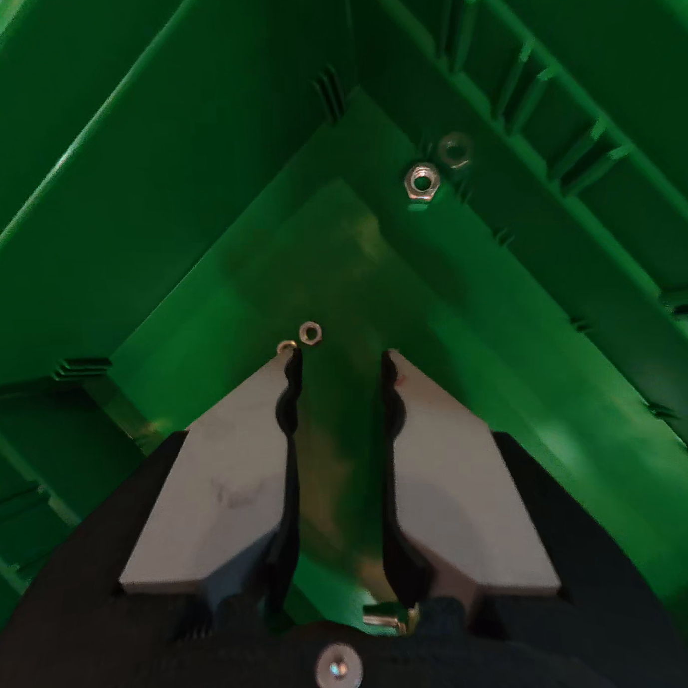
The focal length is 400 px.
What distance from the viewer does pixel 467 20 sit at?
0.340 feet

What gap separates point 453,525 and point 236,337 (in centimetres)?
13.8

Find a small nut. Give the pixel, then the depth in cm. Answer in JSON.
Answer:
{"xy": [309, 332], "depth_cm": 18.0}

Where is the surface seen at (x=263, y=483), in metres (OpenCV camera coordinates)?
(-0.016, 0.029, 0.078)

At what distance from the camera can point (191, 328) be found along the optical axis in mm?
186

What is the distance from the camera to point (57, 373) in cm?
17.0

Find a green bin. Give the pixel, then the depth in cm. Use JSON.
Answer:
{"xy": [124, 159], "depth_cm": 12.3}

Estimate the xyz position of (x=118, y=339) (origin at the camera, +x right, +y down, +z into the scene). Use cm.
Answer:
(-10.3, 0.0, 18.5)

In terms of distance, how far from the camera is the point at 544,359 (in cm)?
16.6

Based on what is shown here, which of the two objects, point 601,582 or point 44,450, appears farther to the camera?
point 44,450

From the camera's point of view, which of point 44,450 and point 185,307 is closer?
point 44,450

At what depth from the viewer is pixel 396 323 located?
174mm

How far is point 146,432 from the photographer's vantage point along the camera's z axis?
7.47 inches

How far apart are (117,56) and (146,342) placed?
4.55 inches

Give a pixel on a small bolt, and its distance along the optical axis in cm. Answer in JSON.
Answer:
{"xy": [388, 616], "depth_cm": 16.9}

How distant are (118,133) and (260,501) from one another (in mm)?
107

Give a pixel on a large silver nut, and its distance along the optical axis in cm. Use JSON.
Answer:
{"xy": [420, 181], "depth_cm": 17.4}

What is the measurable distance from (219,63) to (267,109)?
27 millimetres

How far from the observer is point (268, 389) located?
0.355 feet

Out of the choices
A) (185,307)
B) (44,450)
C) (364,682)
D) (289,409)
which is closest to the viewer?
(364,682)

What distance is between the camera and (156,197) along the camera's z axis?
0.142 metres
